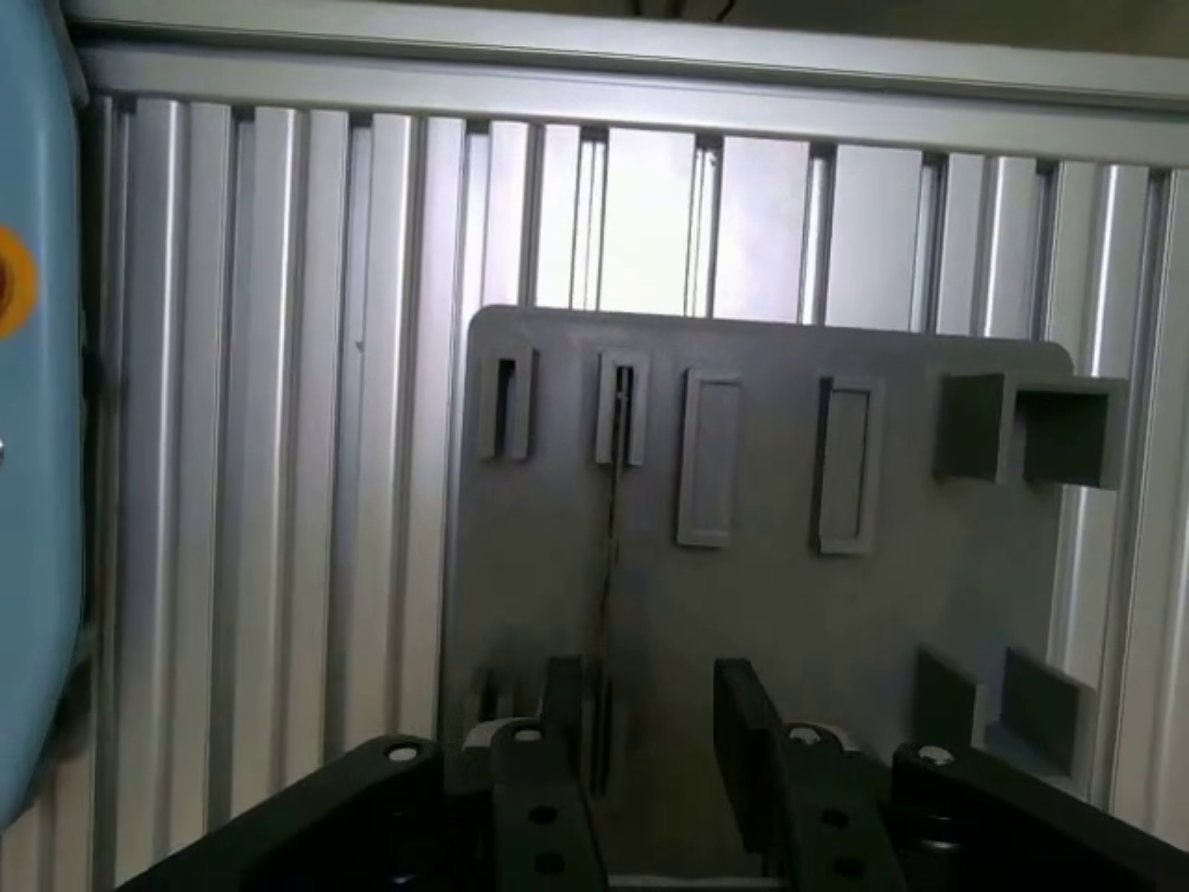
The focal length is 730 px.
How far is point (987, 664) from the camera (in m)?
0.252
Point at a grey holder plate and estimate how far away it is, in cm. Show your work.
Location: (840, 493)
Endpoints: (452, 579), (1049, 623)
Size in pixels = √((1049 - 452)² + (623 - 579)²) = 599 px
Real size ≈ 20.7 cm
Depth = focal length · real size / size in pixels = 730 · 20.7 / 599 = 25.2 cm
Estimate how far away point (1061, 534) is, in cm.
25.9
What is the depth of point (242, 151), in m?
0.252
